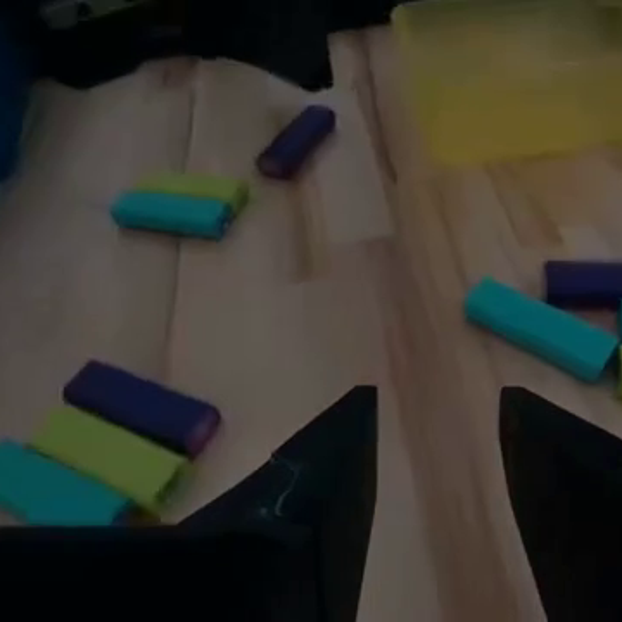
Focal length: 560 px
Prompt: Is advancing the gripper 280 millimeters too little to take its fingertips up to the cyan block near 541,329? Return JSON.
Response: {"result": false}

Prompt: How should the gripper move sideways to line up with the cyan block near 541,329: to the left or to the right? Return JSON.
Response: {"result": "right"}

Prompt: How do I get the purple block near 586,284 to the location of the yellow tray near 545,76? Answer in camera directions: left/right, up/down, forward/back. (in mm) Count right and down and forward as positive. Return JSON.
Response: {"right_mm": -7, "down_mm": -130, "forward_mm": 52}

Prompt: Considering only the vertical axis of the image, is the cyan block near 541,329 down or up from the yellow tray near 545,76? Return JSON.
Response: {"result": "down"}

